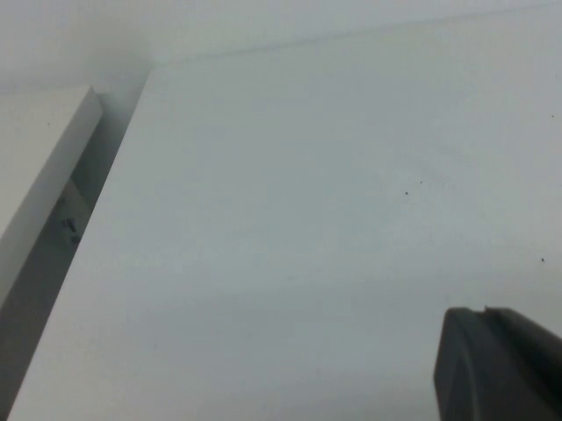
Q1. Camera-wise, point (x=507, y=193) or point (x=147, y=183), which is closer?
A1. point (x=507, y=193)

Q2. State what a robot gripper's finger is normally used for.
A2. Gripping and holding objects

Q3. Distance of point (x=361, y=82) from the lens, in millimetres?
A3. 484

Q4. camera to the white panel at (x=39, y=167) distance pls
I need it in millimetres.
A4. 472

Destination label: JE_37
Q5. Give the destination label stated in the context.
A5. JE_37

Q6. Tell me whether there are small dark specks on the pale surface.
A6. Yes, there are a few small dark specks on it.

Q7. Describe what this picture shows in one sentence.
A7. A mostly bare, pale flat surface with a few tiny dark specks, a dark gap and another pale edge on the left, and a dark object at the lower right.

